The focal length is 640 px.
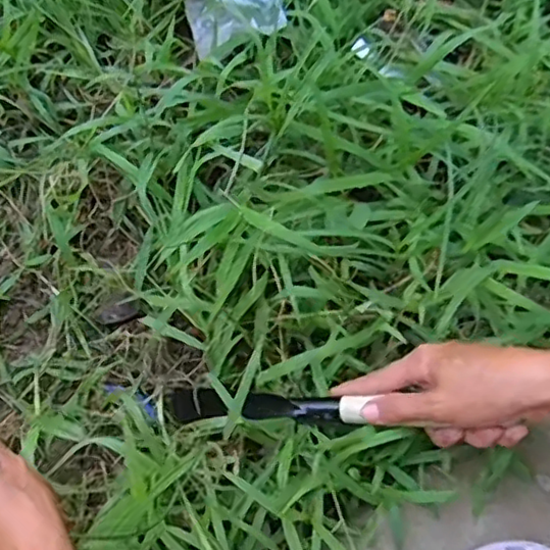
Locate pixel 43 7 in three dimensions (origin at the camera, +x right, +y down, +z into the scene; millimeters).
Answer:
(-213, -245, 569)

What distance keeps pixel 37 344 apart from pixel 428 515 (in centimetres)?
37.7

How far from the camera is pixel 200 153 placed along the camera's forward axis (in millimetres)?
547

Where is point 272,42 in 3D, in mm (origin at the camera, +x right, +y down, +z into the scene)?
(-5, -212, 596)

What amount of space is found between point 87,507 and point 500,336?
0.378 metres

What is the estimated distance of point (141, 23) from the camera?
60.2 centimetres

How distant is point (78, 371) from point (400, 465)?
11.65 inches

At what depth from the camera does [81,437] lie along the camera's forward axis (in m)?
0.428

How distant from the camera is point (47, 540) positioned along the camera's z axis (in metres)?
0.370

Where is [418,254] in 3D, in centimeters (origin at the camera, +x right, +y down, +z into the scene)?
(10.9, -1.6, 52.9)

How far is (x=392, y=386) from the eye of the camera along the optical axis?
0.487 meters

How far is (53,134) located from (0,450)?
1.068 feet

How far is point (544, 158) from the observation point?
0.576m

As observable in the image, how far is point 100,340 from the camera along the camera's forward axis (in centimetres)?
60.0

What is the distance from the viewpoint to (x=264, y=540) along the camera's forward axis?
50.0 centimetres

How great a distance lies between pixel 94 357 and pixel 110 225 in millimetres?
131

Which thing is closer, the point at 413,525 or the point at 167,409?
the point at 413,525

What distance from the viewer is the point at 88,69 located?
602 mm

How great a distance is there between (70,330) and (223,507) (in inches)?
8.61
